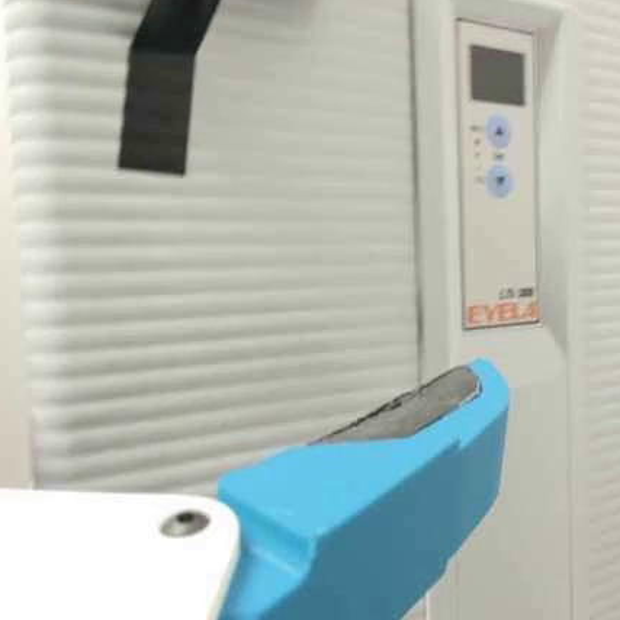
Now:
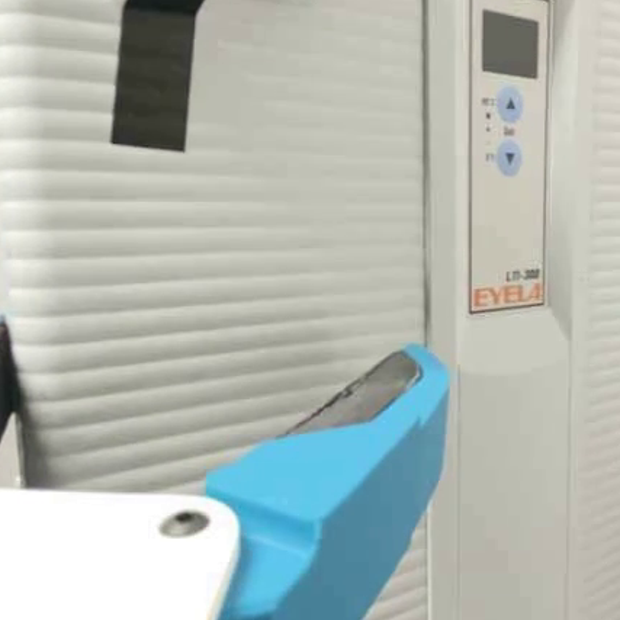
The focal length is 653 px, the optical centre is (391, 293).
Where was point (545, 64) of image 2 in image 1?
[532, 93]
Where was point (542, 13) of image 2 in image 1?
[528, 46]
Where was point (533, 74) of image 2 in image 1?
[521, 102]
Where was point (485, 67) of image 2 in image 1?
[473, 96]
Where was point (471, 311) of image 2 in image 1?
[465, 327]
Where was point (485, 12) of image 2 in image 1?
[472, 46]
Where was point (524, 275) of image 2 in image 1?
[518, 293]
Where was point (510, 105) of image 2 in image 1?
[499, 131]
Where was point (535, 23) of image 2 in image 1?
[521, 56]
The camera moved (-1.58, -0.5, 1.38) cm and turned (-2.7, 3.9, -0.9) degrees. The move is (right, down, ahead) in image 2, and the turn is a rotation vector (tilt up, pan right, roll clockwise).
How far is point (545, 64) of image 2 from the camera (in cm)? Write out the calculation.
Match in image 1: (532, 93)
Lens distortion: small
Without the rotation = (532, 93) rotated by (2.7, -3.9, 0.9) degrees = (491, 63)
Disparity in x = 491 − 545 = -54 px
Pixels from centre = 491 − 391 = 100 px
Depth = (focal length × move right − pixels from centre × move ahead) ÷ disparity = (653 × (-1.58) − 100 × 1.38) ÷ (-54) = (-1031.74 − 138) ÷ (-54) = -1169.74 ÷ (-54) = 21.7 cm
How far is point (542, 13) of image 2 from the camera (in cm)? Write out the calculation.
Match in image 1: (528, 46)
Lens distortion: small
Without the rotation = (528, 46) rotated by (2.7, -3.9, 0.9) degrees = (488, 15)
Disparity in x = 488 − 542 = -54 px
Pixels from centre = 488 − 391 = 97 px
Depth = (focal length × move right − pixels from centre × move ahead) ÷ disparity = (653 × (-1.58) − 97 × 1.38) ÷ (-54) = (-1031.74 − 133.86) ÷ (-54) = -1165.6 ÷ (-54) = 21.6 cm
